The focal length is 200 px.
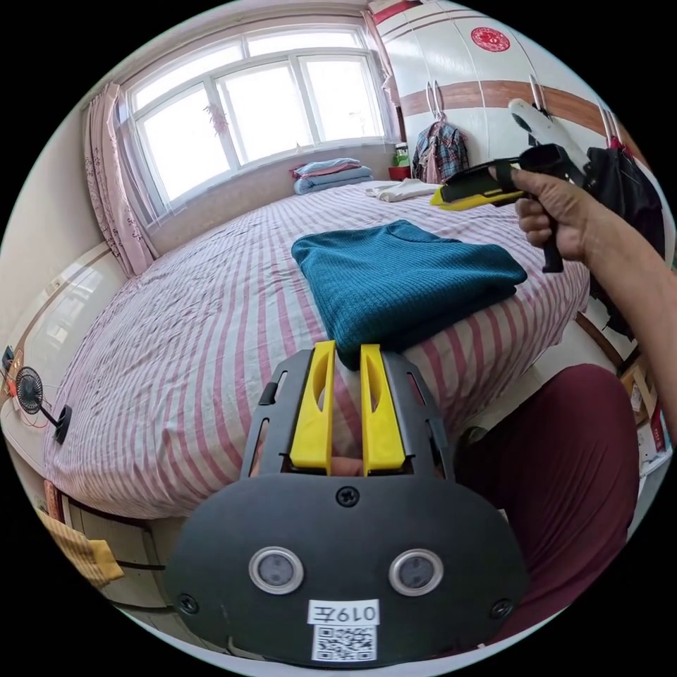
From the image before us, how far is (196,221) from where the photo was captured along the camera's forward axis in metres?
2.036

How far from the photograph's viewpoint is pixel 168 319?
0.602 meters

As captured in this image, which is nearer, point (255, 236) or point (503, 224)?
point (503, 224)

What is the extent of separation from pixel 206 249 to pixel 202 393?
57.35 inches

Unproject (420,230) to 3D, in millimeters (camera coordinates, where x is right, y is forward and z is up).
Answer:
(219, 475, 309)

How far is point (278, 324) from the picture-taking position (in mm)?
393

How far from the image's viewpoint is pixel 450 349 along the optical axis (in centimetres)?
29.6

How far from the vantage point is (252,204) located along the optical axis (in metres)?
2.207

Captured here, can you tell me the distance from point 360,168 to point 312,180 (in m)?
0.591

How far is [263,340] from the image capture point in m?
0.368

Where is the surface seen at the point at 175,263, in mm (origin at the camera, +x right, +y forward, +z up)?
(-1504, 1339, 719)

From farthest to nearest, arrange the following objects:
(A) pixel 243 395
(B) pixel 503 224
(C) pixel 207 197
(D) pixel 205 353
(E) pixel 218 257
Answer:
1. (C) pixel 207 197
2. (E) pixel 218 257
3. (B) pixel 503 224
4. (D) pixel 205 353
5. (A) pixel 243 395

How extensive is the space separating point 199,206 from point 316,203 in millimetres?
2071

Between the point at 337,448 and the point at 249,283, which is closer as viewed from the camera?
the point at 337,448

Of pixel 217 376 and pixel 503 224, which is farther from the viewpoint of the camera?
pixel 503 224

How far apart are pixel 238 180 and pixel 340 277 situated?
118.58 inches

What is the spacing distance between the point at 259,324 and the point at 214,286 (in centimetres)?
44.9

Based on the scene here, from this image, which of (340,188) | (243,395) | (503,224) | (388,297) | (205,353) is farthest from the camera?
(340,188)

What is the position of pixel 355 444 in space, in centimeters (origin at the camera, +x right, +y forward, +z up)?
(2.0, 27.3, -15.1)

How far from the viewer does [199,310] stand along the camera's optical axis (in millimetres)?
569

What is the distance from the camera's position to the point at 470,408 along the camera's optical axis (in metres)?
0.411

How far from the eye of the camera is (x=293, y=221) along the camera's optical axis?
3.424 ft

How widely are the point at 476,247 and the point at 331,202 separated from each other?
51.64 inches
